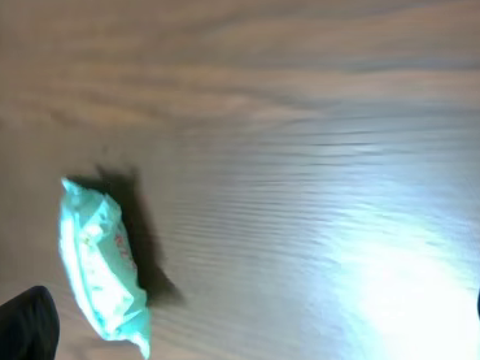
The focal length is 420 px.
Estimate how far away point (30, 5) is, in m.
0.284
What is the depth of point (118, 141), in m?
0.285
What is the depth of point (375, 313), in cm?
23.5
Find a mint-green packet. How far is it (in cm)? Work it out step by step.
Location: (95, 250)
Opposite edges: (76, 185), (122, 339)
Size in pixels = sqrt((122 - 76)**2 + (339 - 185)**2) = 161 px
Actual size ~ 11.3 cm
Distance from the camera = focal length * actual size / size in pixels = 420 * 11.3 / 161 = 29.5 cm
